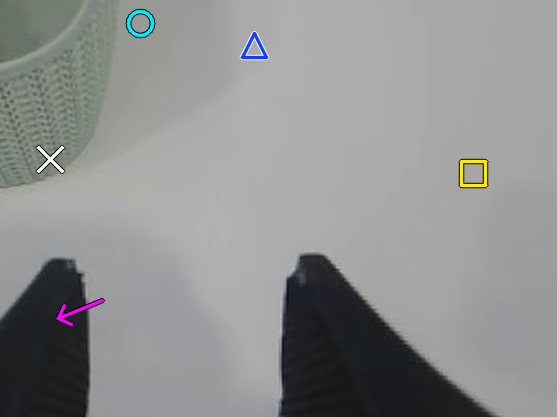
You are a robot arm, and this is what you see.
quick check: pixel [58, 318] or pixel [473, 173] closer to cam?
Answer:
pixel [58, 318]
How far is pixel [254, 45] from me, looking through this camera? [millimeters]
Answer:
363
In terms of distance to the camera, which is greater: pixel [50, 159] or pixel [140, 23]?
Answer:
pixel [140, 23]
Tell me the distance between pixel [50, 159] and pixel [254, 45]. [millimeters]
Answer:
113
